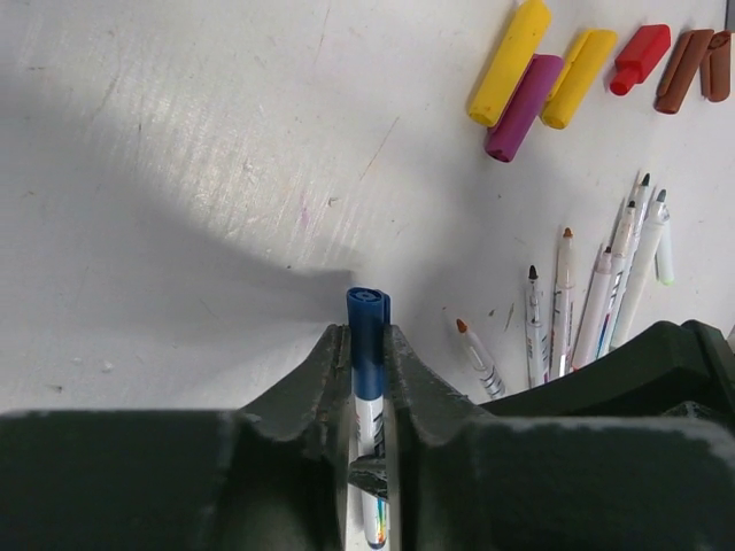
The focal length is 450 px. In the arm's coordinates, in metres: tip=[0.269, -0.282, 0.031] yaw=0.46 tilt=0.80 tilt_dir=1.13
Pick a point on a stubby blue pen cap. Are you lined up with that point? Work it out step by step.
Stubby blue pen cap: pixel (369, 304)
Spot straight below the gripper: (368, 334)
Gap right in the picture ≈ -0.006 m
Gap up in the picture ≈ 0.015 m
Picture right, in the arm's axes = (cos(yaw), sin(yaw)) = (cos(0.46), sin(0.46)) = (0.896, 0.444)
Picture up, in the arm's axes = (-sin(yaw), cos(yaw)) = (-0.444, 0.896)
Move = gap right × picture right + gap up × picture up = -0.006 × (0.896, 0.444) + 0.015 × (-0.444, 0.896) = (-0.012, 0.011) m
Target = tip + move = (0.269, -0.282) + (-0.012, 0.011) = (0.257, -0.271) m
Length of the move = √((-0.012)² + 0.011²) = 0.016 m
Lined up (within 0.02 m)? 0.016 < 0.02, so yes
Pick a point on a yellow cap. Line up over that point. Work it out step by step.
Yellow cap: pixel (593, 46)
Spot straight below the gripper: (368, 334)
Gap right in the picture ≈ 0.115 m
Gap up in the picture ≈ 0.090 m
Picture right, in the arm's axes = (cos(yaw), sin(yaw)) = (cos(0.46), sin(0.46)) = (0.896, 0.444)
Picture up, in the arm's axes = (-sin(yaw), cos(yaw)) = (-0.444, 0.896)
Move = gap right × picture right + gap up × picture up = 0.115 × (0.896, 0.444) + 0.090 × (-0.444, 0.896) = (0.063, 0.132) m
Target = tip + move = (0.269, -0.282) + (0.063, 0.132) = (0.332, -0.150) m
Length of the move = √(0.063² + 0.132²) = 0.146 m
Lined up already (within 0.02 m)? 0.146 ≥ 0.02, so no
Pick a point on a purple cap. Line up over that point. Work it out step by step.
Purple cap: pixel (503, 138)
Spot straight below the gripper: (368, 334)
Gap right in the picture ≈ 0.066 m
Gap up in the picture ≈ 0.057 m
Picture right, in the arm's axes = (cos(yaw), sin(yaw)) = (cos(0.46), sin(0.46)) = (0.896, 0.444)
Picture up, in the arm's axes = (-sin(yaw), cos(yaw)) = (-0.444, 0.896)
Move = gap right × picture right + gap up × picture up = 0.066 × (0.896, 0.444) + 0.057 × (-0.444, 0.896) = (0.034, 0.080) m
Target = tip + move = (0.269, -0.282) + (0.034, 0.080) = (0.303, -0.202) m
Length of the move = √(0.034² + 0.080²) = 0.087 m
Lined up already (within 0.02 m)? 0.087 ≥ 0.02, so no
